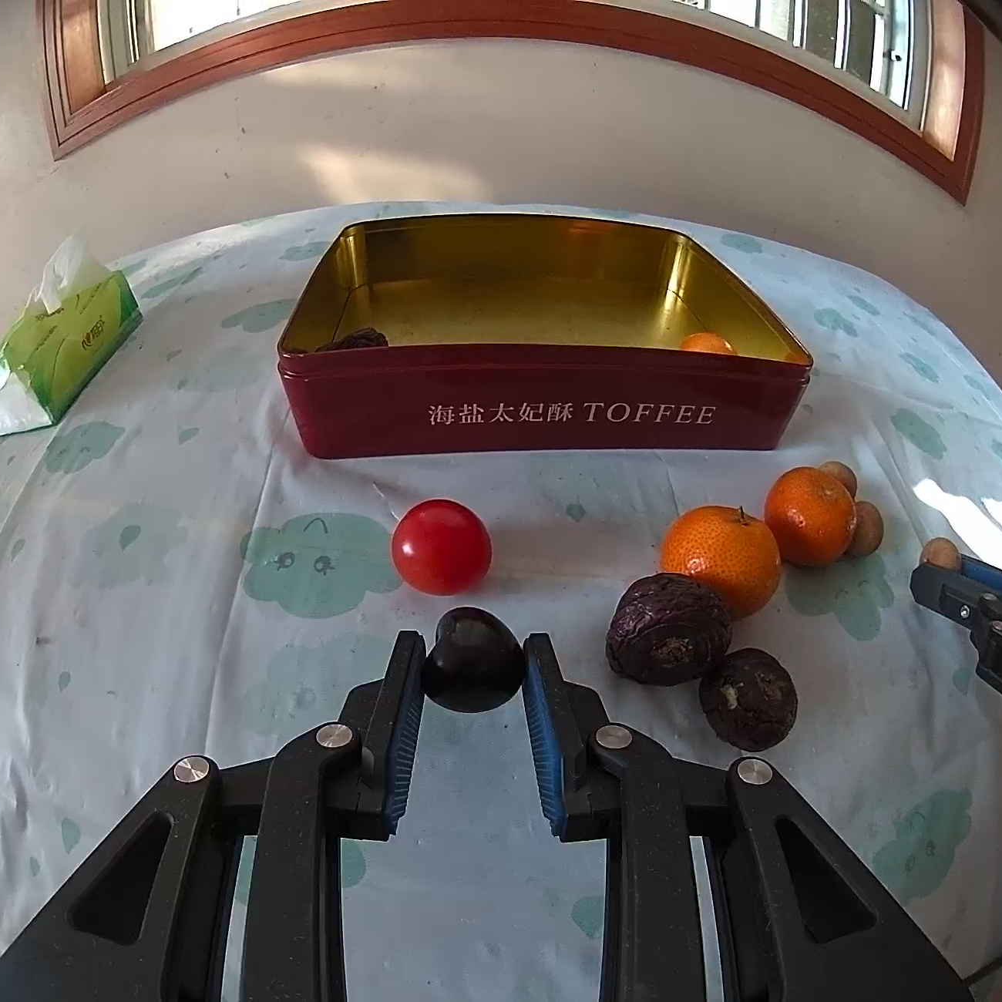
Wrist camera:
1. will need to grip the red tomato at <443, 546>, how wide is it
Probably around 3.1 centimeters.
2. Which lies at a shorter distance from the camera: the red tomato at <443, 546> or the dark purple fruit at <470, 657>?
It looks like the dark purple fruit is nearer.
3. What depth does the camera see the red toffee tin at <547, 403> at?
Approximately 17.8 centimeters.
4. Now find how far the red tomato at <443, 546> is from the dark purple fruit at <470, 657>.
Roughly 4.0 centimeters in a straight line.
